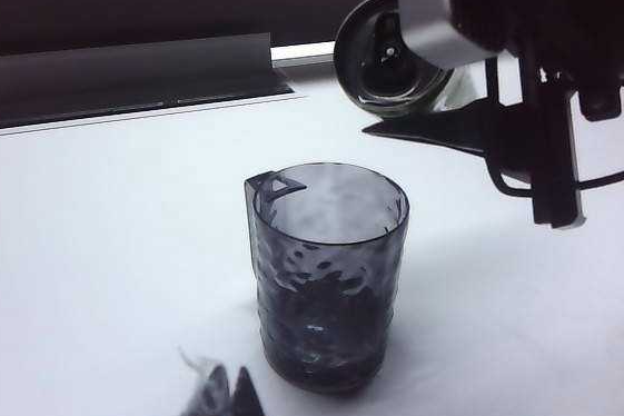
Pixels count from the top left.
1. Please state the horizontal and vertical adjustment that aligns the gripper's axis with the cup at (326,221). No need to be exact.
Right by 4 centimeters, then down by 8 centimeters.
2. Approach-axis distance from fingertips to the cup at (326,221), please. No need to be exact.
18 centimeters.
